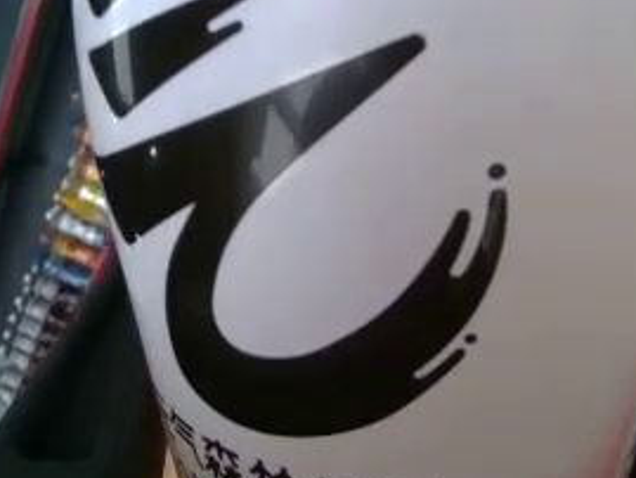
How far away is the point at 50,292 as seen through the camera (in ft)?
6.902

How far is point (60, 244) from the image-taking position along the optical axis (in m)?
2.052

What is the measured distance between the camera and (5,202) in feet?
6.718

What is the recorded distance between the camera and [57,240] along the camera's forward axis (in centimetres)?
204.7

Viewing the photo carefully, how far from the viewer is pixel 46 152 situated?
199.2 centimetres
